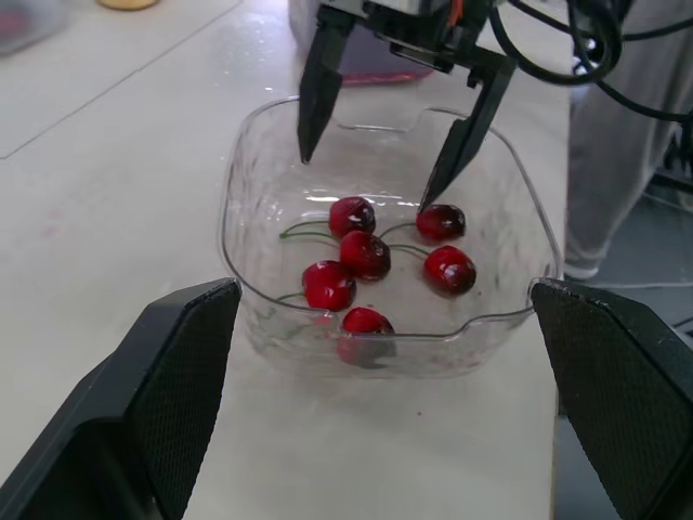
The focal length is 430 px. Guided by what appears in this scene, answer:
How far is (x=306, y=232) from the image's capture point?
0.917 feet

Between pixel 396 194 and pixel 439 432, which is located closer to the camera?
pixel 439 432

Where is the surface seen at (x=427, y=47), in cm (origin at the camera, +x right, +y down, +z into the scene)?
(3.9, -10.2, 20.3)

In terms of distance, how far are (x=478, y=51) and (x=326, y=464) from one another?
8.18 inches

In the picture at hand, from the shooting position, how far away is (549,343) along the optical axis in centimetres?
9.5

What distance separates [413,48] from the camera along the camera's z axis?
0.211 m

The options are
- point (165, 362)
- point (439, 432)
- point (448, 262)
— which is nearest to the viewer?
point (165, 362)

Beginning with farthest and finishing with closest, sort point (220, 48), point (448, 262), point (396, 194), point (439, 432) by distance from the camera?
point (220, 48), point (396, 194), point (448, 262), point (439, 432)

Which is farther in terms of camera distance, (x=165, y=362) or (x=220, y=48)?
(x=220, y=48)

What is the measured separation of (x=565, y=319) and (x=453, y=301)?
6.73 inches

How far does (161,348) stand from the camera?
0.212ft

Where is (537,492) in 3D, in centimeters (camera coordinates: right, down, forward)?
(8.7, 10.7, 19.3)

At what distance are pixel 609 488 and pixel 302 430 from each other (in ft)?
0.488

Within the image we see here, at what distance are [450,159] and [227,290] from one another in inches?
6.10

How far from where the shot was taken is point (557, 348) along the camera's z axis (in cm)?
9.1

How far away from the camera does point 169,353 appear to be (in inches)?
2.56

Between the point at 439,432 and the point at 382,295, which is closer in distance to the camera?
the point at 439,432

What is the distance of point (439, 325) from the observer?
245mm

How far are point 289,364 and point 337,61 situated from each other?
0.526ft

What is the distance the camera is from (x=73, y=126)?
32.5cm

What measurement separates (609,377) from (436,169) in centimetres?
17.7

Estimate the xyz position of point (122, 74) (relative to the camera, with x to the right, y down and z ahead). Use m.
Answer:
(-0.201, -0.165, 0.378)

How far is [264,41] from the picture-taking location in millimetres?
443
